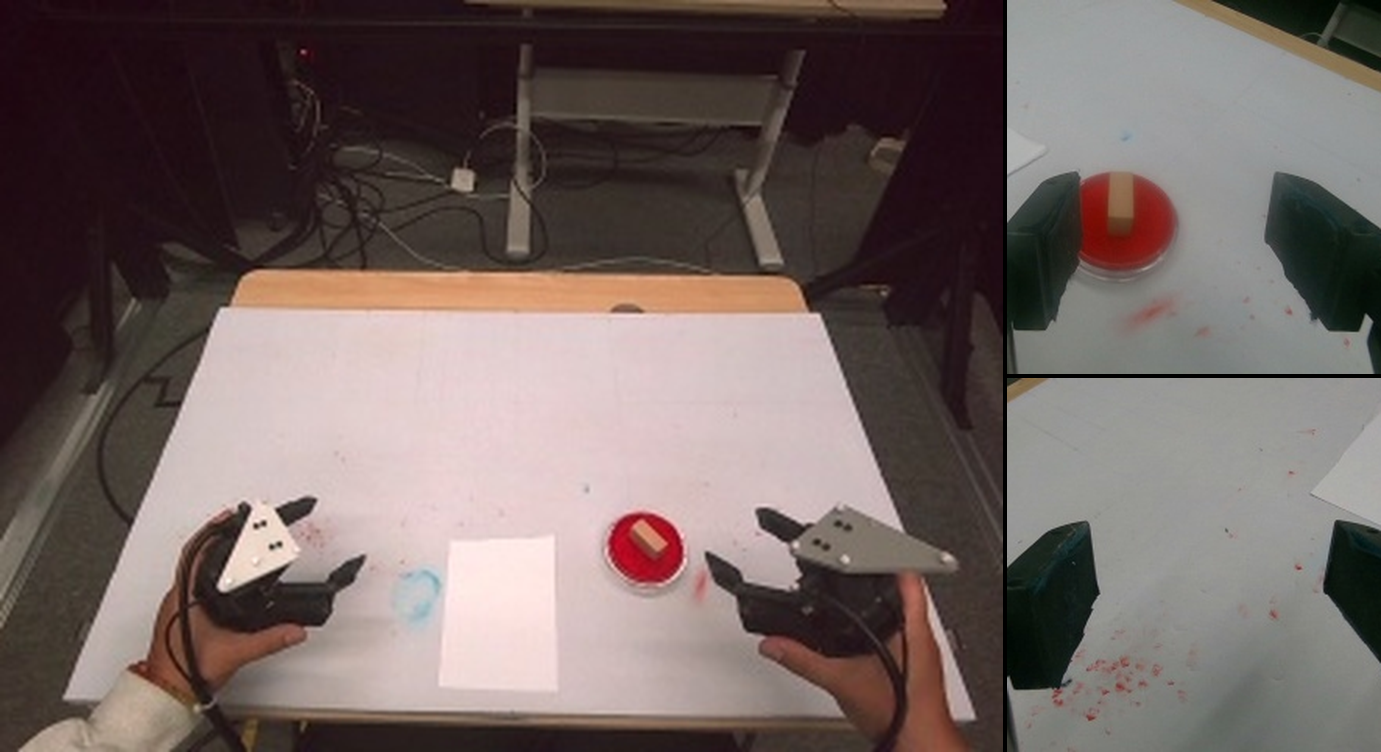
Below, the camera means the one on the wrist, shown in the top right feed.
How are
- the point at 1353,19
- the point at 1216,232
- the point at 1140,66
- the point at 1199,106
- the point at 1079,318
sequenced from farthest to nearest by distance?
the point at 1353,19 → the point at 1140,66 → the point at 1199,106 → the point at 1216,232 → the point at 1079,318

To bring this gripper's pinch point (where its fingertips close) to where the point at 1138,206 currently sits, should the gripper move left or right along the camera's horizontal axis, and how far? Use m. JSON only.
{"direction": "left", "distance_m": 0.031}

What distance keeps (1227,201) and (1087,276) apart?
121 millimetres

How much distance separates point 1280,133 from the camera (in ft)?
1.112

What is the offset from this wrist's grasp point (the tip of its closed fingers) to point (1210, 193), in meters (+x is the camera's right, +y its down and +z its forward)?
(0.018, -0.001, 0.157)

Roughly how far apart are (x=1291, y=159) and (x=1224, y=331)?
0.563 ft

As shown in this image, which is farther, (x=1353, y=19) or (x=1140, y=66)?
(x=1353, y=19)

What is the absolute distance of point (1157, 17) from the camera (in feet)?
1.452

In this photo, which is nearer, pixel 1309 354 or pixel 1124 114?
pixel 1309 354

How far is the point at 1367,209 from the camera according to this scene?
0.299 metres

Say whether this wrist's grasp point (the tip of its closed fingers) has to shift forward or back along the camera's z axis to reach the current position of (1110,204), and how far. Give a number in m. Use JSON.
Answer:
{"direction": "forward", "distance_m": 0.082}

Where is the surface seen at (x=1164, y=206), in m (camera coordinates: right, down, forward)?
(-0.020, 0.013, 0.233)

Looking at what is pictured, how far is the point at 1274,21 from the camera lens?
1.749 meters

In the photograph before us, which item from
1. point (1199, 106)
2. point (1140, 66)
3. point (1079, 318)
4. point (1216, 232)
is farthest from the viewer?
point (1140, 66)

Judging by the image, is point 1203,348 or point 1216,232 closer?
point 1203,348

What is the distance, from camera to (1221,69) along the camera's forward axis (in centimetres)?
39.1

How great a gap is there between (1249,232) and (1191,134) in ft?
0.347

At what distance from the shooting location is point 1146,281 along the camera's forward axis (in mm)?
211

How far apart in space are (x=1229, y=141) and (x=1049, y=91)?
17.4 centimetres

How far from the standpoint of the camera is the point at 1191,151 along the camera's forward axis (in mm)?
295

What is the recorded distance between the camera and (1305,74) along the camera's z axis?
1.387 ft

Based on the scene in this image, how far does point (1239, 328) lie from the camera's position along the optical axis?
20.8 centimetres

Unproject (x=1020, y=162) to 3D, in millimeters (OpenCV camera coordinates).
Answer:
(-133, -19, 245)

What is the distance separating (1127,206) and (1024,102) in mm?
170

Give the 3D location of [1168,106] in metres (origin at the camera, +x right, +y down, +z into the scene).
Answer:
(-0.026, -0.078, 0.327)

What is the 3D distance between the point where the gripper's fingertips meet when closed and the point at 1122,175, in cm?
10.6

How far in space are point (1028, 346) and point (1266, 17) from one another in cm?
189.7
